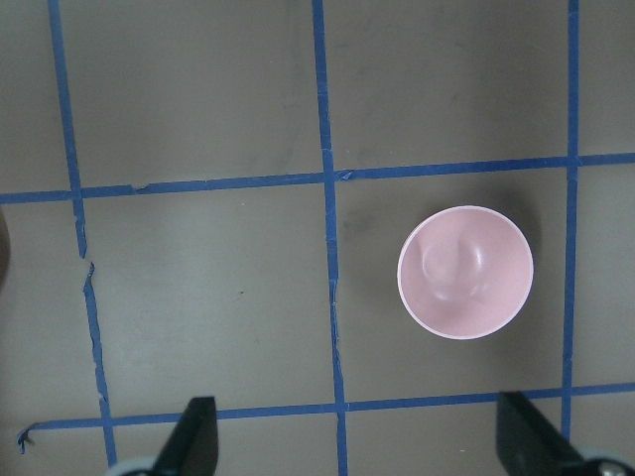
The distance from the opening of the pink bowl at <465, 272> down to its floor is 5 cm.
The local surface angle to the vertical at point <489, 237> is 28 deg.
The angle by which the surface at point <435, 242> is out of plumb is 86 deg.
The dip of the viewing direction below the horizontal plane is 82 deg.
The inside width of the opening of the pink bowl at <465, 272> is 11 cm.
